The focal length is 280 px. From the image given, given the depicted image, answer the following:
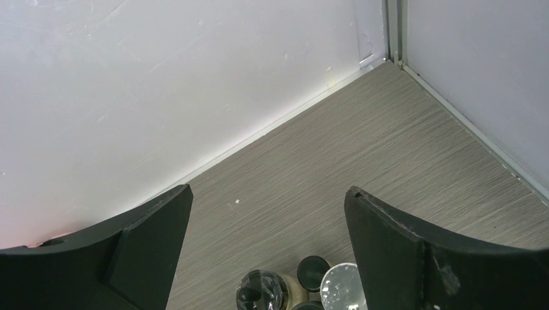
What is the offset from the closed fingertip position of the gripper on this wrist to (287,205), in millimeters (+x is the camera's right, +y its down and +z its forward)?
(32, 65, 343)

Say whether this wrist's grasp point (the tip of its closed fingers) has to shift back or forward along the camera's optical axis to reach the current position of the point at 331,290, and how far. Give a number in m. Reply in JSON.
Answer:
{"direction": "forward", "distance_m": 0.123}

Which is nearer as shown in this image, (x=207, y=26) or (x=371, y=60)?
(x=207, y=26)

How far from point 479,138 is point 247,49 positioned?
0.387 m

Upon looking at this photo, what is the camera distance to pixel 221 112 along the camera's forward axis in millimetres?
533

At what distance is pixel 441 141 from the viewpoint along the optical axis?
0.438m

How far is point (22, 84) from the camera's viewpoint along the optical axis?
1.230 ft

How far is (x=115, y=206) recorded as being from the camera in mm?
631

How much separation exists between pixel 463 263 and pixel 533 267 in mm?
14

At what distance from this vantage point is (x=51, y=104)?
40.9 cm

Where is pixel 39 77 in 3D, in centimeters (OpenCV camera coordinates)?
(-31.5, -11.0, 37.7)

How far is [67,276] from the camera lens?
2.37 inches

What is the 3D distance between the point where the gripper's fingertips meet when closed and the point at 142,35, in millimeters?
346

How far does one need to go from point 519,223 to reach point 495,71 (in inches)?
7.88

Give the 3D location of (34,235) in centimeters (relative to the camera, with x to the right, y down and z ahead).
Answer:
(-51.6, 16.8, 60.4)

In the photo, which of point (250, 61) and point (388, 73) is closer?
point (250, 61)

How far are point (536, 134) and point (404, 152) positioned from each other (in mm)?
160

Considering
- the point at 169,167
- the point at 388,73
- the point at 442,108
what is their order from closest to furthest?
the point at 442,108, the point at 388,73, the point at 169,167

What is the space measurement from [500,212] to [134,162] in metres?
0.606

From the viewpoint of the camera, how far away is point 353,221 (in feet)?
0.438

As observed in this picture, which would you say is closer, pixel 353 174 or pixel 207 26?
pixel 207 26

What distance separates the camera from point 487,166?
39.9cm

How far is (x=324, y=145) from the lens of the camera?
0.517 metres

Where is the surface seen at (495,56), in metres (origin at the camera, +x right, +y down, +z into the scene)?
(0.286, -0.130, 0.353)

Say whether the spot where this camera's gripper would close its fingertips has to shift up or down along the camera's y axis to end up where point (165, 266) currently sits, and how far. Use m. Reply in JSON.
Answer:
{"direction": "down", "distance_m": 0.027}

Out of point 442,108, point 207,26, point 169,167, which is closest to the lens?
point 207,26

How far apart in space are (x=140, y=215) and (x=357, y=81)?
20.89 inches
